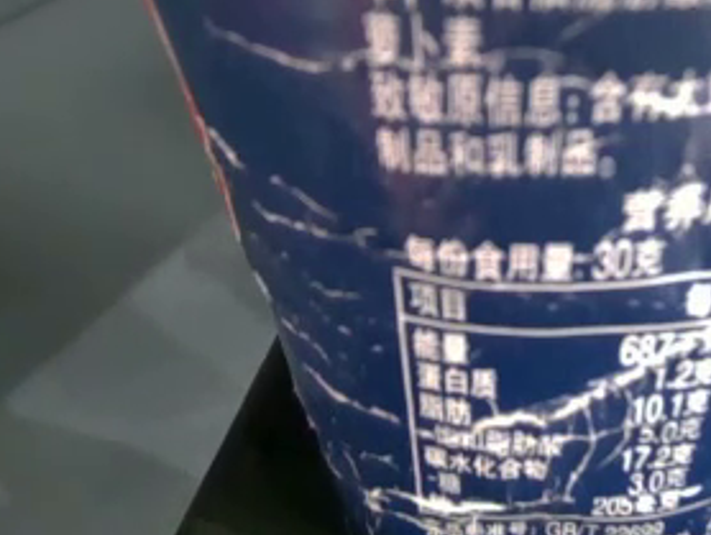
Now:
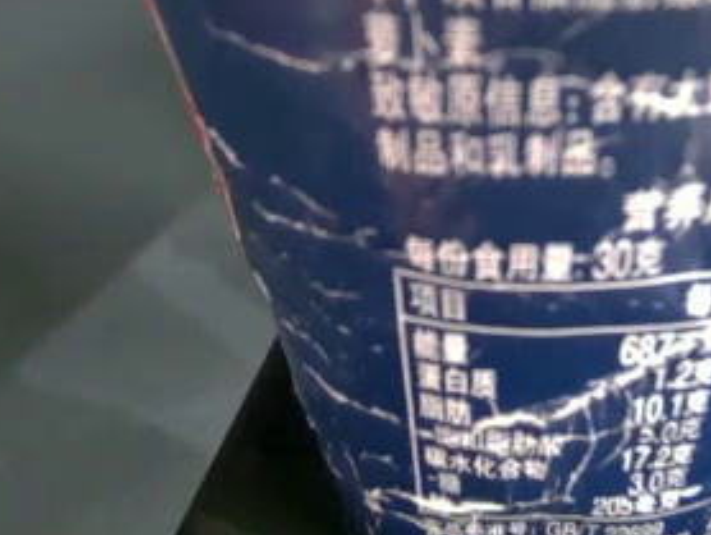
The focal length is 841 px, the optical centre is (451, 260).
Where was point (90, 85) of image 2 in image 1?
[110, 112]
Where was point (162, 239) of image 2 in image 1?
[175, 256]
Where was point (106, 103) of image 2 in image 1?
[125, 129]
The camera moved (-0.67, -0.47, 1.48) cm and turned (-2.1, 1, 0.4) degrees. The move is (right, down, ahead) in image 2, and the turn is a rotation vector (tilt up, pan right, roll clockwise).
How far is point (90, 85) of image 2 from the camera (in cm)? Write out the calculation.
Match in image 1: (110, 112)
Lens distortion: small
Without the rotation = (110, 112) rotated by (2.1, -1, -0.4) degrees = (89, 81)
Parallax in y = 81 - 85 = -4 px, too small to triangulate
Depth by eye: about 36.4 cm
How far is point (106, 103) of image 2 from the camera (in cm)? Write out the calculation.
Match in image 1: (125, 129)
Lens distortion: small
Without the rotation = (125, 129) rotated by (2.1, -1, -0.4) degrees = (105, 99)
Parallax in y = 99 - 103 = -4 px, too small to triangulate
Depth by eye: about 36.0 cm
